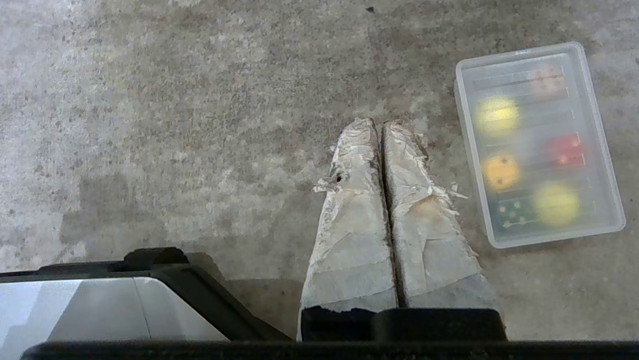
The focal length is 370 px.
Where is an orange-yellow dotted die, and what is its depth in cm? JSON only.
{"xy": [500, 171], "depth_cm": 53.8}
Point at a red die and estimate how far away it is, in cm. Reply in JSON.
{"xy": [565, 150], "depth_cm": 53.4}
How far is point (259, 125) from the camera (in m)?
0.63
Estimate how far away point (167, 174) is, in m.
0.64
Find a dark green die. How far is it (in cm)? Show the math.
Position in the image: (509, 213)
Opposite edges: (497, 214), (532, 208)
Apparent size = √((532 − 497)² + (214 − 208)²) = 36 px
True size ≈ 5.1 cm
Distance from the camera = focal length × true size ÷ apparent size = 370 × 5.1 ÷ 36 = 52.4 cm
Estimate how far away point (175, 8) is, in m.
0.68
